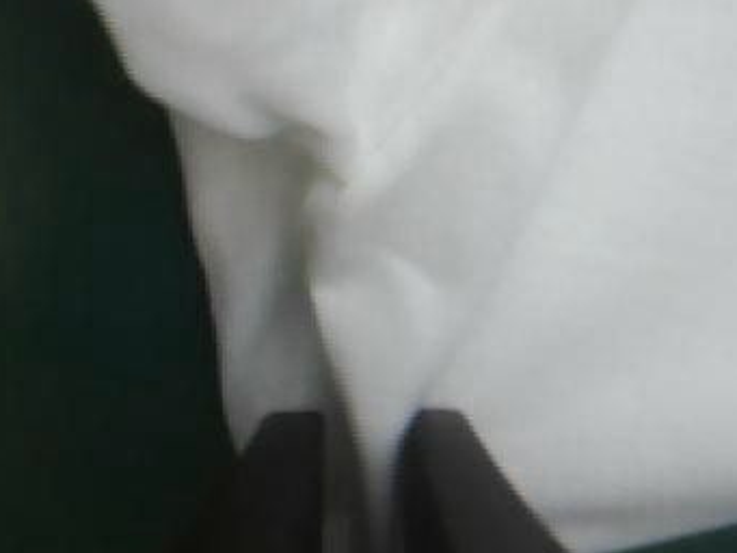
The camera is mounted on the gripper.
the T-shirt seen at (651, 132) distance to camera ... 0.112m
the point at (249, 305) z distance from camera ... 0.110m
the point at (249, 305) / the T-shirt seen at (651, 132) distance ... 0.046m
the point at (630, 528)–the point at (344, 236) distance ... 0.051m
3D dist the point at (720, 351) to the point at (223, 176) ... 0.057m
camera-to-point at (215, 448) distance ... 0.127m
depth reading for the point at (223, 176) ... 0.105m
